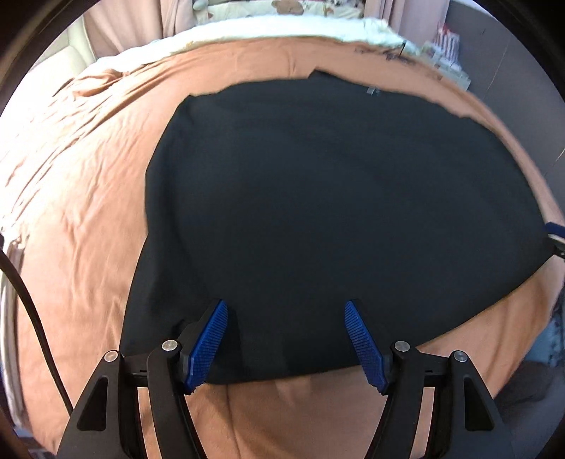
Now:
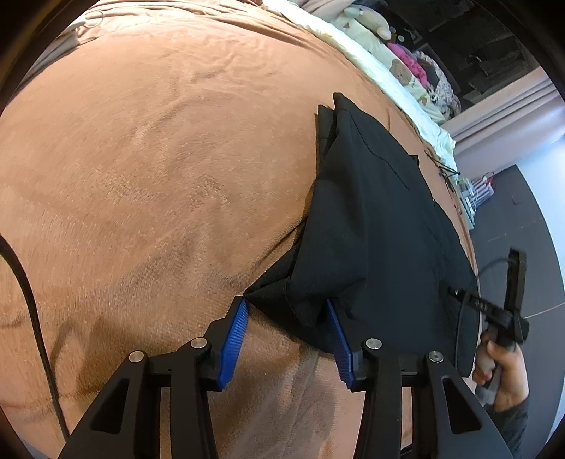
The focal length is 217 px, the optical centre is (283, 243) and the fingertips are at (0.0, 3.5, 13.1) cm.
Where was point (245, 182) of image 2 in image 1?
[126, 273]
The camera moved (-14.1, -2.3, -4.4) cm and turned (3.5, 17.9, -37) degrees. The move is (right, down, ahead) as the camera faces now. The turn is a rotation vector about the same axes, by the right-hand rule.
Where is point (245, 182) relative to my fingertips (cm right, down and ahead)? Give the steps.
Same point in image 1: (126, 273)
Lens distortion: too large to triangulate
Depth ≈ 14.4 cm
Right of the camera ≈ -2.6 cm
Down from the camera ≈ -4.3 cm
From the fingertips = (right, down, depth) − fingertips = (-2.6, -4.3, 14.4) − (0.0, 3.5, 13.1) = (-2.6, -7.8, 1.3) cm
Between the fingers? no
